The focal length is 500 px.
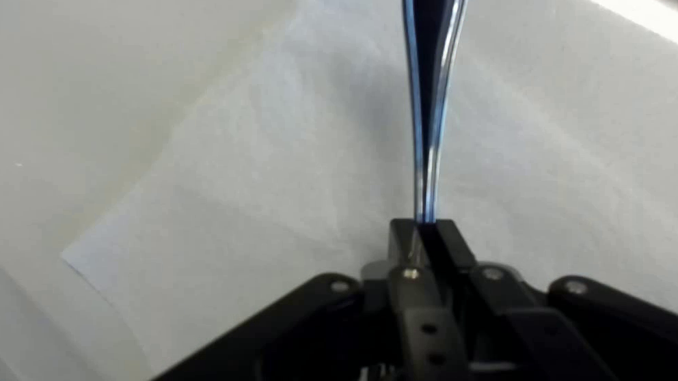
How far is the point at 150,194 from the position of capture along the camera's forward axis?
0.223m

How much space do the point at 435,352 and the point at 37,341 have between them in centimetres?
21.3

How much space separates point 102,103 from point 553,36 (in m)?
0.197

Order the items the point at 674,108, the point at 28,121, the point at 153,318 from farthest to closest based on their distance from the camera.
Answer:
the point at 28,121, the point at 153,318, the point at 674,108

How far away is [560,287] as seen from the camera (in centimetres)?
12.1

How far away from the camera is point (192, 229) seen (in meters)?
0.215

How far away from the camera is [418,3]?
14.6 cm

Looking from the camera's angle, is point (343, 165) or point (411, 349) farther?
point (343, 165)

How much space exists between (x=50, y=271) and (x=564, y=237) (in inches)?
8.75

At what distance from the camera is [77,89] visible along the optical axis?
24.0 centimetres

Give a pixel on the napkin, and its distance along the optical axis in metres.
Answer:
[271, 181], 0.209 metres

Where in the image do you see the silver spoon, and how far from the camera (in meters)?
[430, 92], 0.154 meters

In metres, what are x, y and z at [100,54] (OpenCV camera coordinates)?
(-0.114, -0.065, 0.239)

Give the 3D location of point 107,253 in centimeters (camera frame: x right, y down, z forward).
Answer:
(-10.5, 2.9, 22.4)

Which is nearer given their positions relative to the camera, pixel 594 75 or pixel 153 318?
pixel 594 75

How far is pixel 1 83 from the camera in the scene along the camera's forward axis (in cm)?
25.2

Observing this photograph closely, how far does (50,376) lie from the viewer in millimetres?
225

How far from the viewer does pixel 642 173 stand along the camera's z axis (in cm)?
17.6

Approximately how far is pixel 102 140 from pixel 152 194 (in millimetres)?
38
